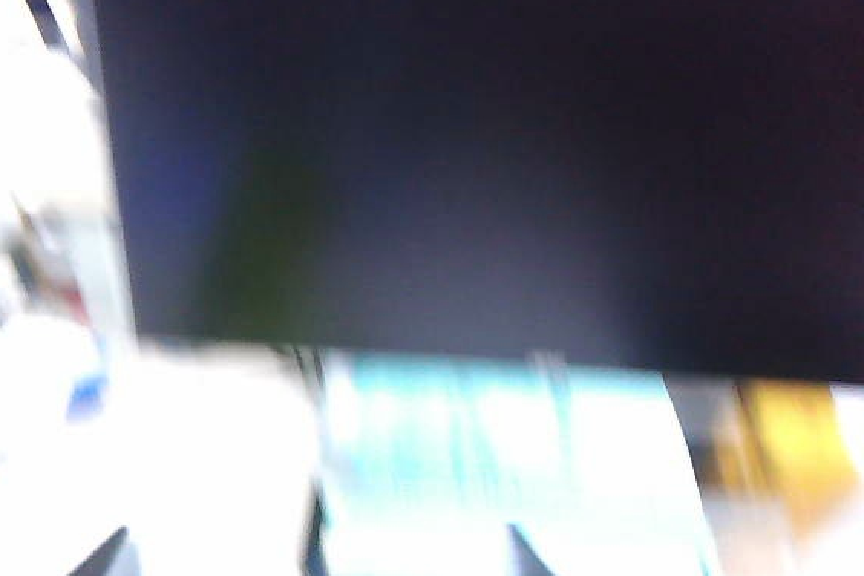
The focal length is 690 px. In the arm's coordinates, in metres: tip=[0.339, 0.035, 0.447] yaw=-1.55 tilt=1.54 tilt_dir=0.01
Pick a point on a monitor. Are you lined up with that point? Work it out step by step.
Monitor: pixel (498, 126)
Where the gripper would land if lowered vertically: below the picture
Error right in the picture ≈ 0.061 m
Error up in the picture ≈ 0.252 m
Picture right, in the arm's axes = (cos(yaw), sin(yaw)) = (cos(-1.55), sin(-1.55)) = (0.021, -1.000)
Picture up, in the arm's axes = (-sin(yaw), cos(yaw)) = (1.000, 0.021)
Move = error right × picture right + error up × picture up = 0.061 × (0.021, -1.000) + 0.252 × (1.000, 0.021) = (0.253, -0.056) m
Target = tip + move = (0.339, 0.035) + (0.253, -0.056) = (0.592, -0.021) m
Distance to move = √(0.253² + (-0.056)²) = 0.259 m
Lined up (within 0.02 m)? 0.259 ≥ 0.02, so no
